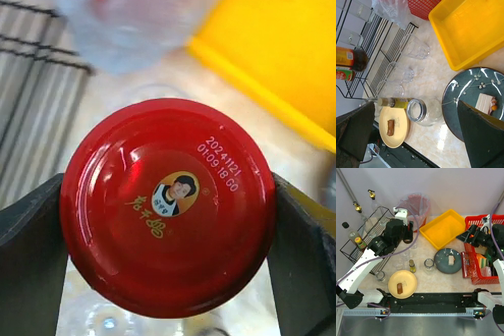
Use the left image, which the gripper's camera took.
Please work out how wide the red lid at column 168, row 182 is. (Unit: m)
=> 0.065
